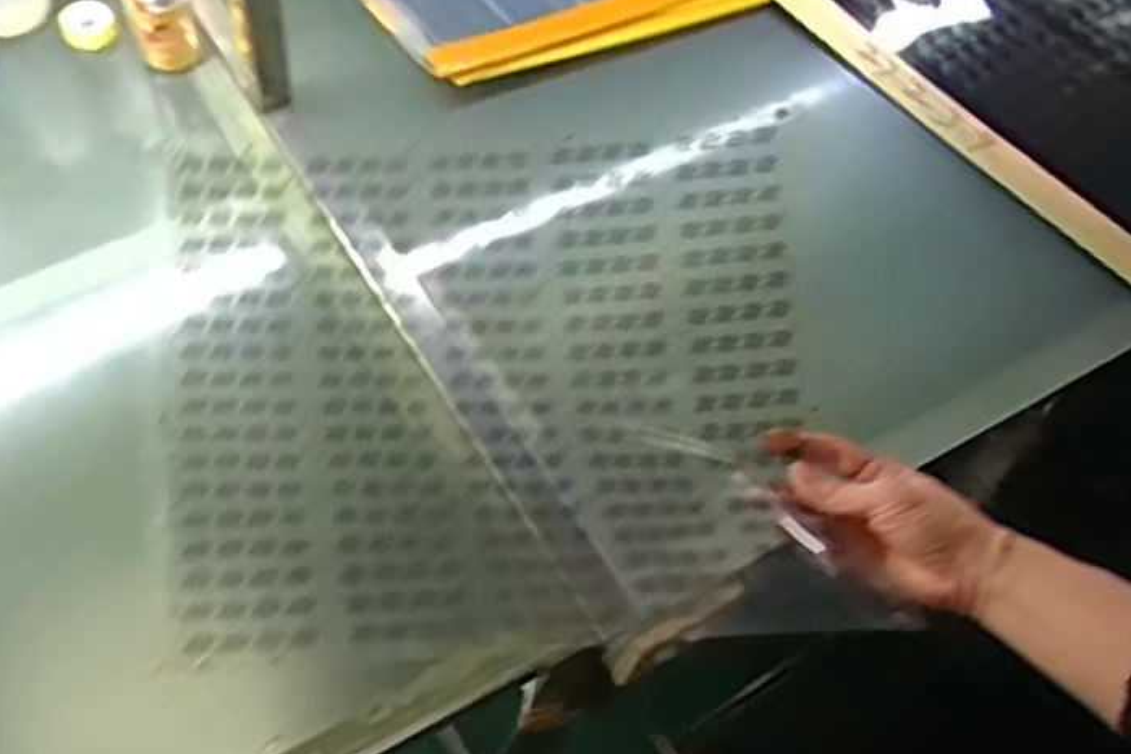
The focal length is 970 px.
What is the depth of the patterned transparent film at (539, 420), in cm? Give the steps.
Endpoints: (176, 612), (907, 617)
Physical size ≈ 42.8 cm
Size in the image = √((907 − 176)² + (617 − 612)²) = 731 px
Depth = focal length × physical size ÷ size in the image = 970 × 42.8 ÷ 731 = 56.8 cm
